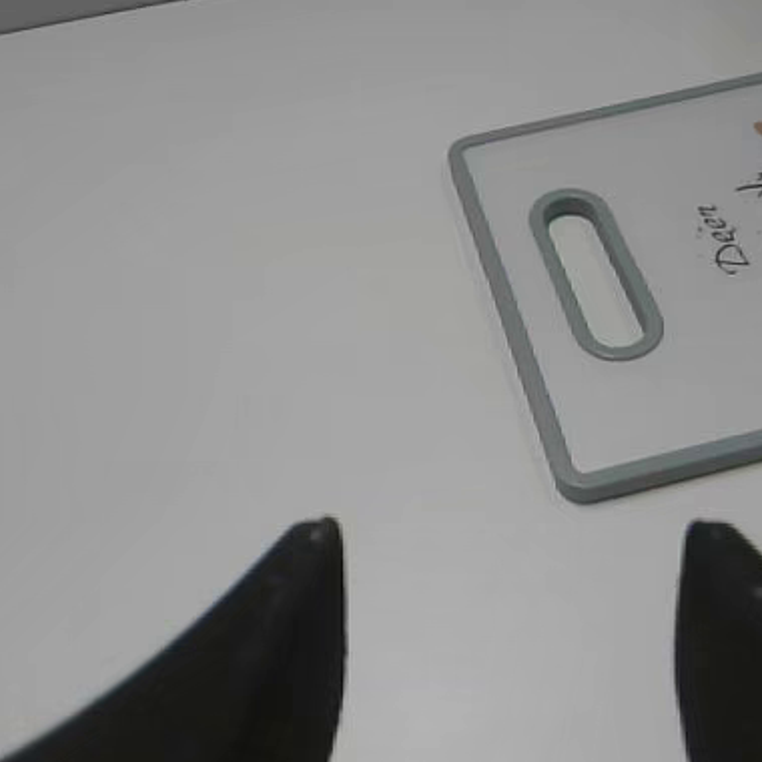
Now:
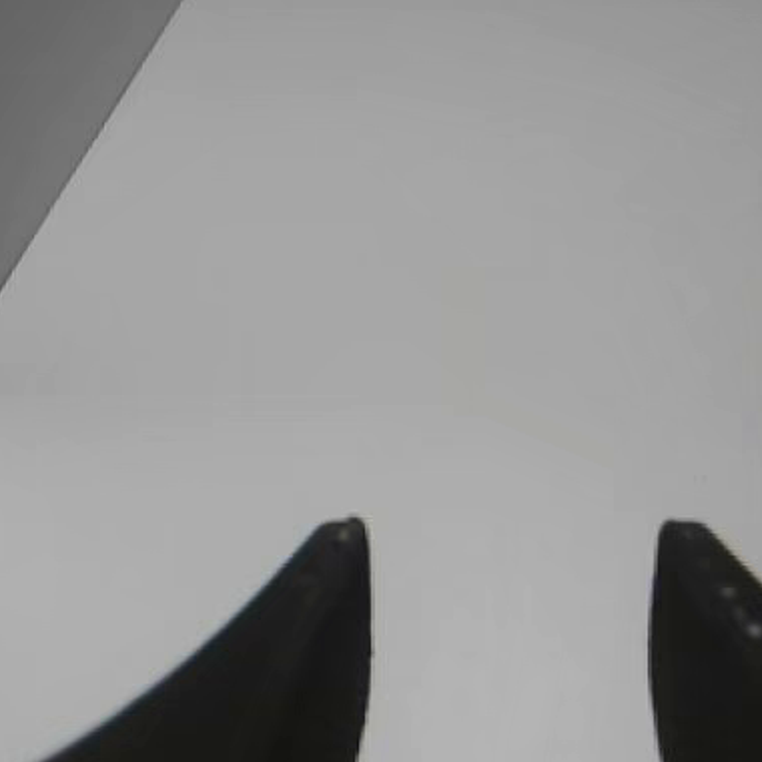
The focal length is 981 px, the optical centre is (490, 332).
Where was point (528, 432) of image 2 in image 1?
[253, 495]
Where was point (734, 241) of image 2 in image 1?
[407, 251]
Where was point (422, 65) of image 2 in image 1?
[46, 149]
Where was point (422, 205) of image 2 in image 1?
[83, 295]
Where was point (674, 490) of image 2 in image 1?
[409, 506]
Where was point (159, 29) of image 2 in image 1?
out of view
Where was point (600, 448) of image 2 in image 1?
[329, 488]
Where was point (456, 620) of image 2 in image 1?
hidden
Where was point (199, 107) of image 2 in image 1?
out of view
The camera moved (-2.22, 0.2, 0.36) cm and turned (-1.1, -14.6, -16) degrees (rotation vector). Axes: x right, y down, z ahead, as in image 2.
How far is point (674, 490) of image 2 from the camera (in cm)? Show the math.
Match in image 1: (409, 506)
Lens distortion: small
Corrected for the turn = (409, 506) rotated by (1.1, 14.6, 16) degrees = (615, 493)
Parallax in x = 615 − 674 = -59 px
Pixels from centre = 615 − 490 = 125 px
Depth = (focal length × move right − pixels from centre × move ahead) ÷ parallax = (981 × (-2.22) − 125 × 0.36) ÷ (-59) = (-2177.82 − 45) ÷ (-59) = -2222.82 ÷ (-59) = 37.7 cm
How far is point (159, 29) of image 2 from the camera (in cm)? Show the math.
Match in image 1: out of view, so can't triangulate
Depth by eye ≈ 62.8 cm
